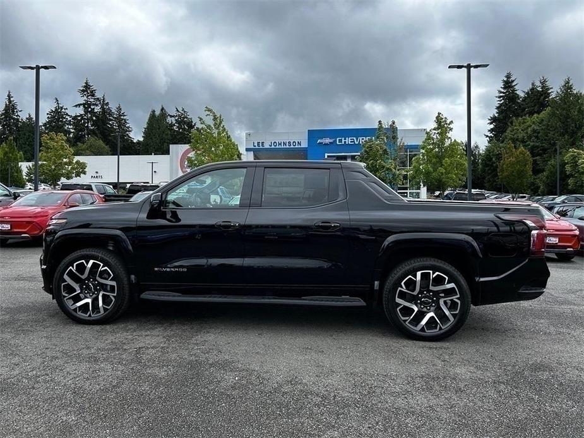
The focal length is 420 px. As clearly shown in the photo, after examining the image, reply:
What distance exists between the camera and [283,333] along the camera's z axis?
440cm

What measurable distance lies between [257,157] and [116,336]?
124 feet

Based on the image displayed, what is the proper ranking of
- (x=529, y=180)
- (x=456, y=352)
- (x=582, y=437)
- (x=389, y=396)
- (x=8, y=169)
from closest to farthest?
(x=582, y=437), (x=389, y=396), (x=456, y=352), (x=529, y=180), (x=8, y=169)

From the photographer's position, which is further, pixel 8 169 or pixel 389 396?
pixel 8 169

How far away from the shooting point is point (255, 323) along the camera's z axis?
4711mm

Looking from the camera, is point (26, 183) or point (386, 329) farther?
point (26, 183)

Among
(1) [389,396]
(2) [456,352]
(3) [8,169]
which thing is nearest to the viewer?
(1) [389,396]

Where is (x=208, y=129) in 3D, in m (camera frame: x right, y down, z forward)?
(-6.45, -6.91, 32.62)

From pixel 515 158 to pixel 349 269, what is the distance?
42.0 metres

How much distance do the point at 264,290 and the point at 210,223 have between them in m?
0.89

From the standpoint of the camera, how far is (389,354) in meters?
3.88

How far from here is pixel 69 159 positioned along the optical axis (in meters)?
42.7

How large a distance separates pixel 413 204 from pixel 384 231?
0.44m

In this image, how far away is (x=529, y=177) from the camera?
4125 centimetres

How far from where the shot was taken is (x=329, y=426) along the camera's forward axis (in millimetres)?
2689

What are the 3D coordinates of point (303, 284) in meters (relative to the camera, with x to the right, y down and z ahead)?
(0.12, 0.66, 4.27)

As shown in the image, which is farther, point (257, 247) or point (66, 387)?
point (257, 247)

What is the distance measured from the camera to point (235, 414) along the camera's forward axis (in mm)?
2818

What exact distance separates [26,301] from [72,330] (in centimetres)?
167

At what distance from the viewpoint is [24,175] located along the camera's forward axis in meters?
59.7

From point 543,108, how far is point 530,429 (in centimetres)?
8470

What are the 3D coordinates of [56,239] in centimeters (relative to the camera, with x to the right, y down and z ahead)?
(-255, 22, 457)

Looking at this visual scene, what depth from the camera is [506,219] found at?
412 centimetres
